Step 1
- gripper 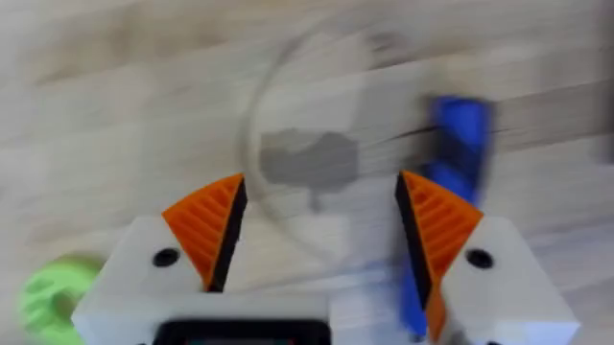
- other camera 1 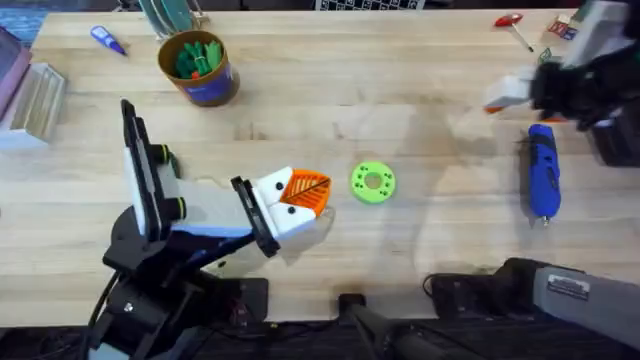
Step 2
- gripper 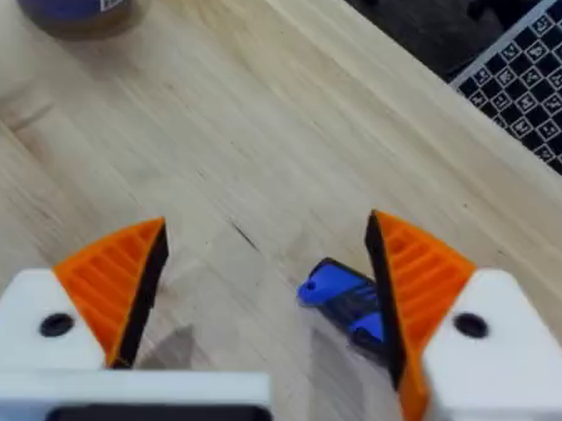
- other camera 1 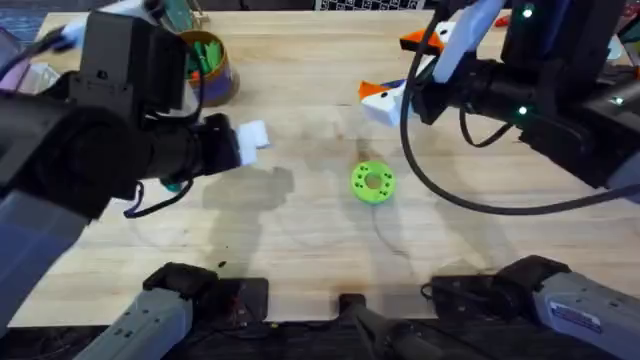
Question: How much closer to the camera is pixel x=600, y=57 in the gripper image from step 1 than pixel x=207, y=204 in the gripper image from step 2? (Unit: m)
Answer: 0.125m

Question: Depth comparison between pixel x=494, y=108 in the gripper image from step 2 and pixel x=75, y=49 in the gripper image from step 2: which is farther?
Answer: Pixel x=494, y=108 in the gripper image from step 2

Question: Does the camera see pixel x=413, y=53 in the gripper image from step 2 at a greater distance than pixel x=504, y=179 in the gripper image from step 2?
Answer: Yes

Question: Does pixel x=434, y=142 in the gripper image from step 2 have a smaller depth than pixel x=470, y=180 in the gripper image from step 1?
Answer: No

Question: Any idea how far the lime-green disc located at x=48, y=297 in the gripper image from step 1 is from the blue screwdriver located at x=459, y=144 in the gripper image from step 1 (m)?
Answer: Approximately 0.388m

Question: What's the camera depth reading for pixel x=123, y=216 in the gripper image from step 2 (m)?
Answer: Approximately 0.386m

